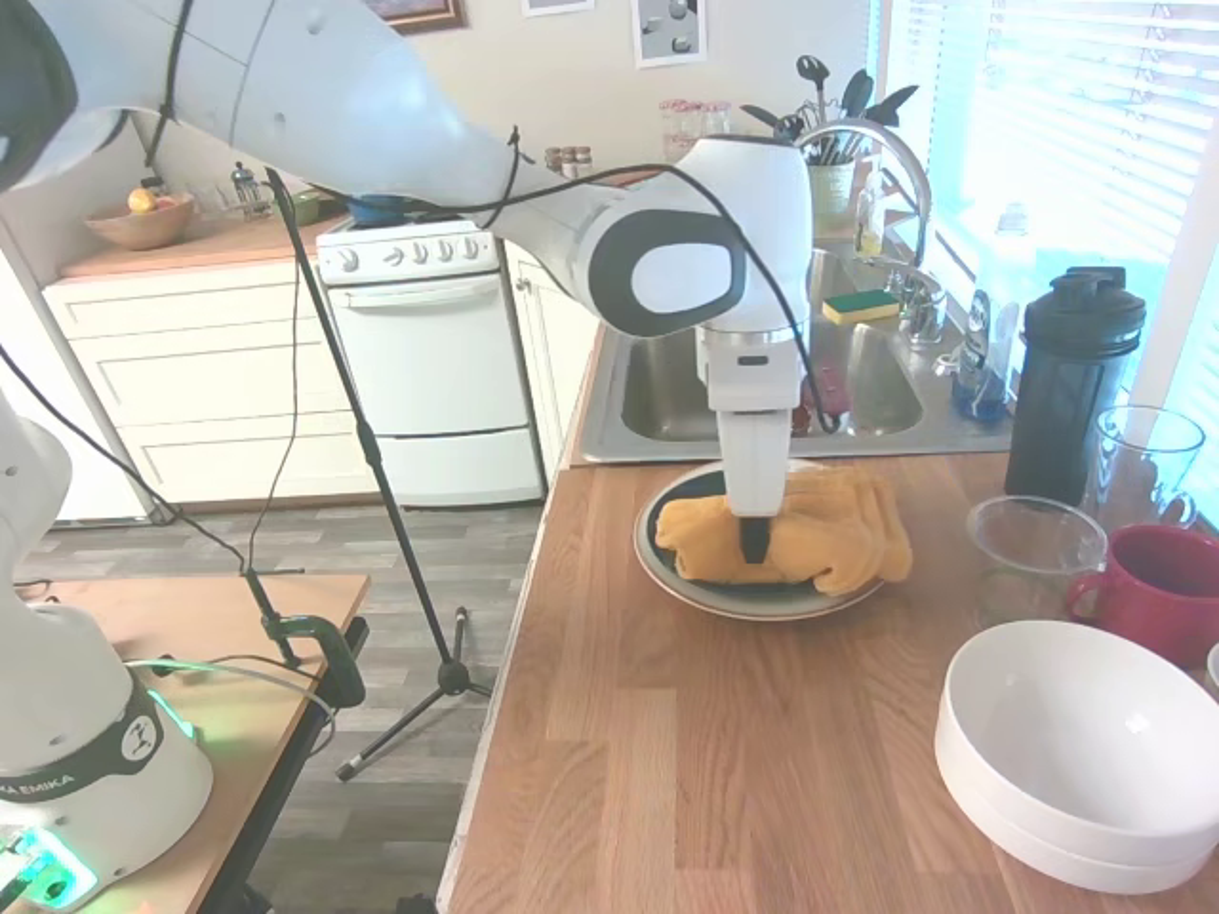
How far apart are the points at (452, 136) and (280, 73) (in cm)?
14.4
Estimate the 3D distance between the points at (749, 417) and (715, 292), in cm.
9.1
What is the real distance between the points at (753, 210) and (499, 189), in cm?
18.6
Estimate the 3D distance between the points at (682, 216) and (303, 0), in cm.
24.0
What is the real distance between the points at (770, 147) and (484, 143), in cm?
20.0
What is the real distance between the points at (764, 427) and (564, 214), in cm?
22.4
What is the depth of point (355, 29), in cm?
39.1
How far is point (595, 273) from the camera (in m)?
0.489
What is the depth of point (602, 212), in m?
0.508
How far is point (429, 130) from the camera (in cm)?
46.8
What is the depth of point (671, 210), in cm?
48.4
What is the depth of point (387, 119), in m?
0.416
